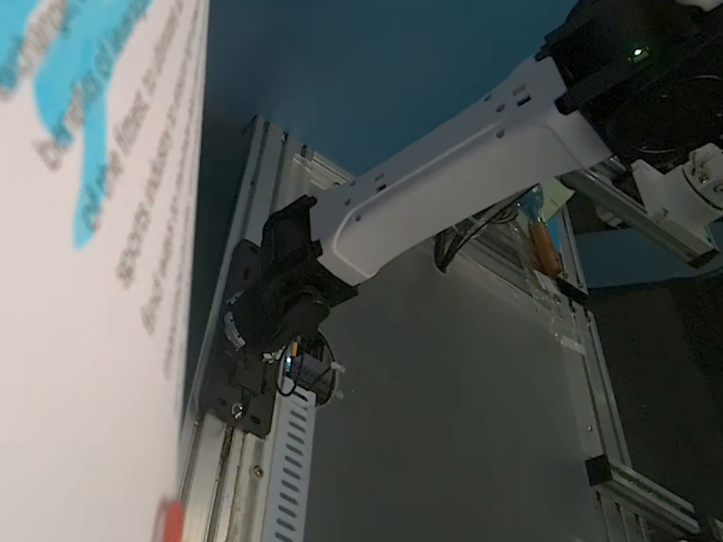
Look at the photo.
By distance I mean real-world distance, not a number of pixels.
What's the length of the vector from the spot at pixel column 686, row 143 to the spot at pixel column 594, row 412? Answer in a sentence. The direct distance between the spot at pixel column 686, row 143 and the spot at pixel column 594, row 412 works out to 0.605 m.
From where this photo was taken, how far away is the spot at pixel column 677, row 93? Answer in a sentence. Seen from the camera, the spot at pixel column 677, row 93 lies at a depth of 0.393 m.
The spot at pixel column 686, row 143 vs the spot at pixel column 289, row 148: is the first one farther from the camera? (Y/N) N
What distance separates the spot at pixel column 398, row 373 from the camera? Answer in a sentence. From the viewpoint of this photo, the spot at pixel column 398, row 373 is 0.737 m away.
What is the distance between the camera and the spot at pixel column 334, row 39? Answer in a sentence. The picture puts the spot at pixel column 334, row 39 at a depth of 0.724 m.
0.7 m: is the spot at pixel column 594, row 412 farther than that from the camera? (Y/N) Y
